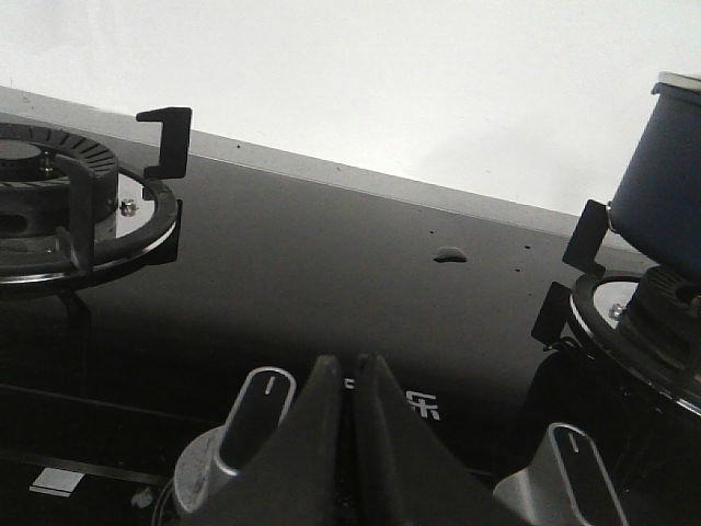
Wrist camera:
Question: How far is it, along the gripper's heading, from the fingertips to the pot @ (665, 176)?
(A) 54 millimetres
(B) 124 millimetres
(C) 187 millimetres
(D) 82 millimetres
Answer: (C) 187 millimetres

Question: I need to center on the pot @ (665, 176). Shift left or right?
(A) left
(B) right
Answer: (B) right

